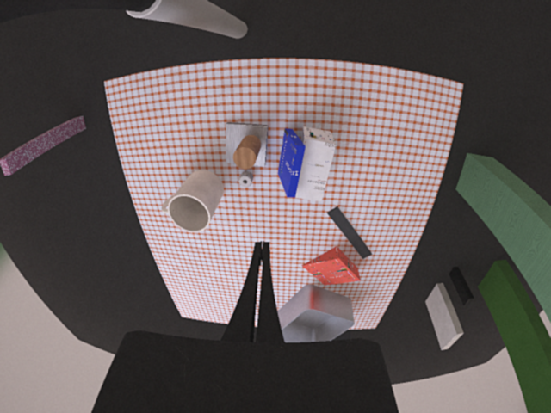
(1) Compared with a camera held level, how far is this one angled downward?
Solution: 56 deg
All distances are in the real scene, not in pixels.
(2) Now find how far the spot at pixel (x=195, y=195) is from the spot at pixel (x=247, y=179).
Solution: 4.3 inches
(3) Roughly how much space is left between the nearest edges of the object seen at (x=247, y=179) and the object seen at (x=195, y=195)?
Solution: 1.7 inches
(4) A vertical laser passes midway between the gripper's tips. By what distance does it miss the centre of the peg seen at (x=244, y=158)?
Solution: 3.4 inches
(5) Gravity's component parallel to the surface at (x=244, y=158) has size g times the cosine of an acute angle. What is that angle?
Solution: 90 deg
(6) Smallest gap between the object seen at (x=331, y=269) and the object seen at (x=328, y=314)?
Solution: 0.5 inches
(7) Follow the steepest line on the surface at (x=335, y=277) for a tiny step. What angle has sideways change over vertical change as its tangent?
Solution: 68 deg
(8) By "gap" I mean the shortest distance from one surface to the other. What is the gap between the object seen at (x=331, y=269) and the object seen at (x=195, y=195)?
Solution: 10.7 inches
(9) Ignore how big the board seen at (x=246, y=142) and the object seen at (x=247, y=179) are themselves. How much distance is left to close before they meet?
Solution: 0.7 inches
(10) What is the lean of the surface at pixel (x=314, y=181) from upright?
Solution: 90 deg
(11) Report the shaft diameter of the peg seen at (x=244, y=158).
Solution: 1.5 inches
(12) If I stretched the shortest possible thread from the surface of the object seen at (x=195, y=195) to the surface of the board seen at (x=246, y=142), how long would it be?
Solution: 1.7 inches
